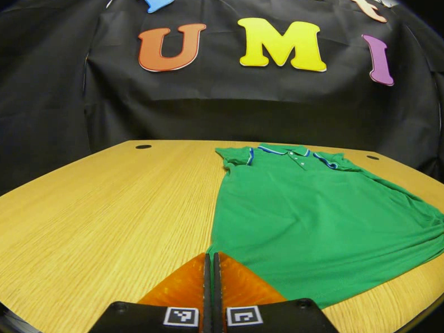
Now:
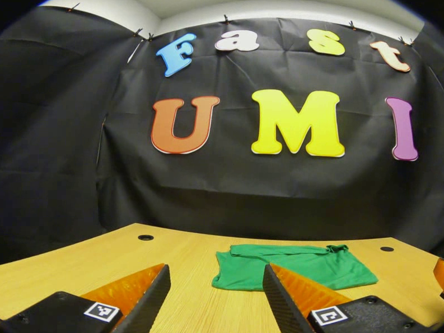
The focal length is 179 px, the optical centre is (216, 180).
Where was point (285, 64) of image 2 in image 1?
[268, 1]
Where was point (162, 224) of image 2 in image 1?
[154, 137]
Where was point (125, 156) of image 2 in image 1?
[113, 82]
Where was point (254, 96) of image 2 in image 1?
[240, 22]
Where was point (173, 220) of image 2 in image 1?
[167, 133]
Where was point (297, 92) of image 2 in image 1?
[280, 21]
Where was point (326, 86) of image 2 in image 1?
[307, 19]
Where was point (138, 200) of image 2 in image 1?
[129, 120]
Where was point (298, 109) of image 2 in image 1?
[281, 33]
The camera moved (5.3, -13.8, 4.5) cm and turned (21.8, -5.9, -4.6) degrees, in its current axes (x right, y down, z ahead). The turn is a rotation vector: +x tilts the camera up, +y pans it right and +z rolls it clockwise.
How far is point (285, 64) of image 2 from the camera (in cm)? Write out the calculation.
Same point in image 1: (268, 1)
Lens distortion: too large to triangulate
Estimated depth ≈ 58.7 cm
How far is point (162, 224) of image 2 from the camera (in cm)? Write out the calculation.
Same point in image 1: (154, 137)
Lens distortion: too large to triangulate
Estimated depth ≈ 68.8 cm
